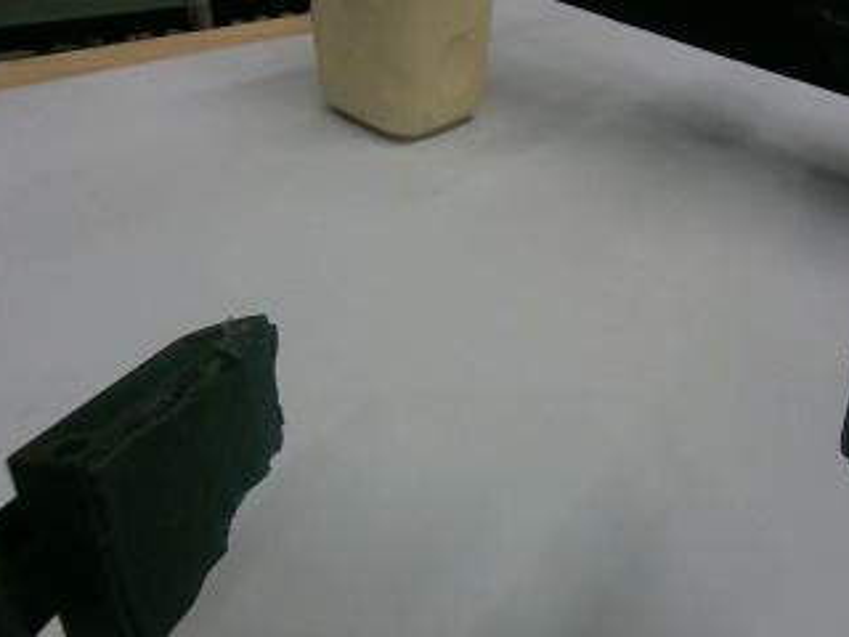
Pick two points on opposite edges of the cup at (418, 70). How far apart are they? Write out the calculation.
Actual span ≈ 9.8 cm
Opposite edges: (319, 70), (486, 70)
Span in the image = 486 − 319 = 167 px
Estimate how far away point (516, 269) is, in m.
0.263
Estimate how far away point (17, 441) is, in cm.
16.7
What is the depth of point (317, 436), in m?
0.183
